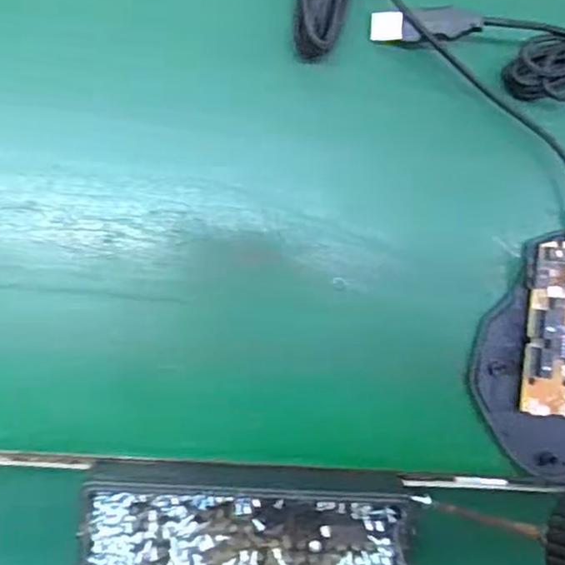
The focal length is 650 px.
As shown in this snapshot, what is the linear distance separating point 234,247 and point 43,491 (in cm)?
13.1

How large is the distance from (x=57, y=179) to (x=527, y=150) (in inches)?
8.44

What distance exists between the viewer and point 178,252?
287mm

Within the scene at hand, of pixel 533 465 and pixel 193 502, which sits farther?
pixel 533 465

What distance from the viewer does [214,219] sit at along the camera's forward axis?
28.8 cm

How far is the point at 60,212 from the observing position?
0.915ft

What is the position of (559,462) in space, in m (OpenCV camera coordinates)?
(0.128, 0.083, 0.309)

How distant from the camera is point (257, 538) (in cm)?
28.5

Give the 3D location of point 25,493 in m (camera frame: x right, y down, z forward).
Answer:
(-0.108, 0.088, 0.274)

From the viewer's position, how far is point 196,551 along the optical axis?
0.916ft

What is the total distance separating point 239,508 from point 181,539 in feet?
0.090

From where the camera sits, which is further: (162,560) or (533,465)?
(533,465)

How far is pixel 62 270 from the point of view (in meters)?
0.281

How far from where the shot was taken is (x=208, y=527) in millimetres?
280

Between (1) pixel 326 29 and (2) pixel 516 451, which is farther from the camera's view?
(2) pixel 516 451

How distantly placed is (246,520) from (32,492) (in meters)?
0.091

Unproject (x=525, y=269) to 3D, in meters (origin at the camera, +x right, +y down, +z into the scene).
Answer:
(0.112, -0.006, 0.305)

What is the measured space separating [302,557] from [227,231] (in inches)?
5.74

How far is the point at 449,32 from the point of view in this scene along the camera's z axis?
0.282 metres

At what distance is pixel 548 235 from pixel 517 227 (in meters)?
0.014

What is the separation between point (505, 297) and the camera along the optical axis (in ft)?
1.005
